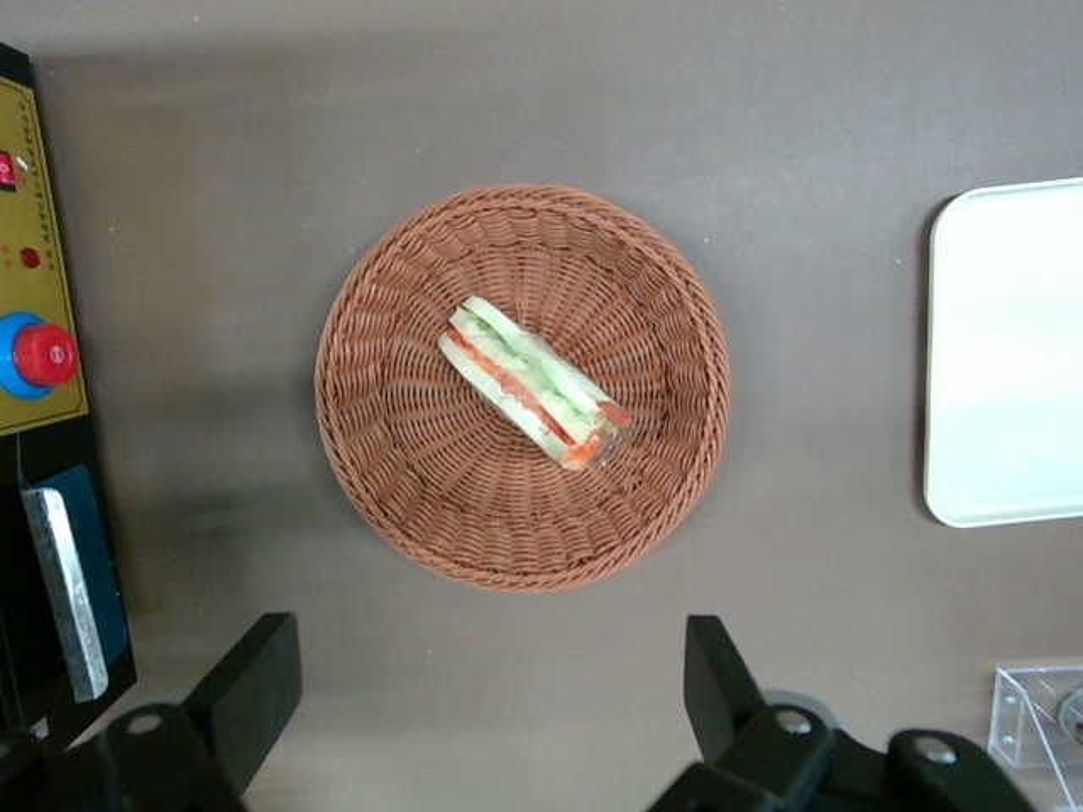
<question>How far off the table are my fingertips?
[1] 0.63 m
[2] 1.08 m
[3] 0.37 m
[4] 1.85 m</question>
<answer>[3] 0.37 m</answer>
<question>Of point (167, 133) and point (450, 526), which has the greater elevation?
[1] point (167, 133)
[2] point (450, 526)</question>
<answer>[2] point (450, 526)</answer>
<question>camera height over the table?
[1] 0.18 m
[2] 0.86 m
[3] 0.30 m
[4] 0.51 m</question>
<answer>[4] 0.51 m</answer>
